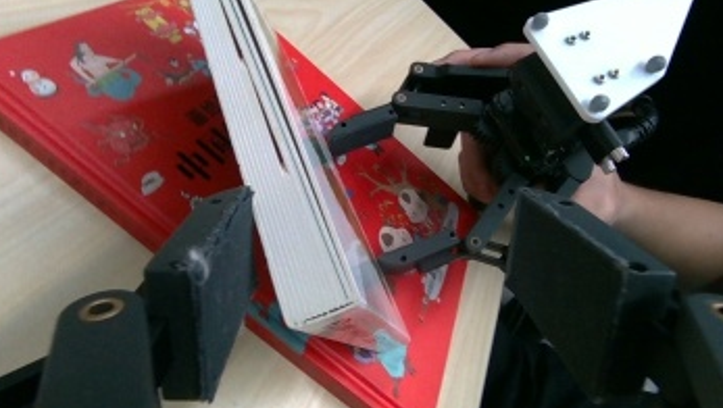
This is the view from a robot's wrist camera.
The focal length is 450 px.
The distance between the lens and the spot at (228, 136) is 221mm.
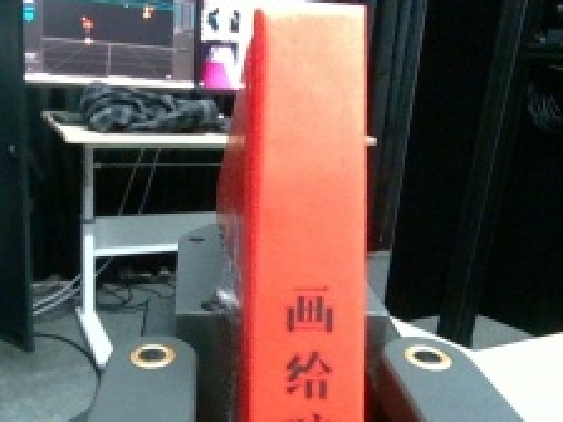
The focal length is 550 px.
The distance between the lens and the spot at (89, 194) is 1846mm.
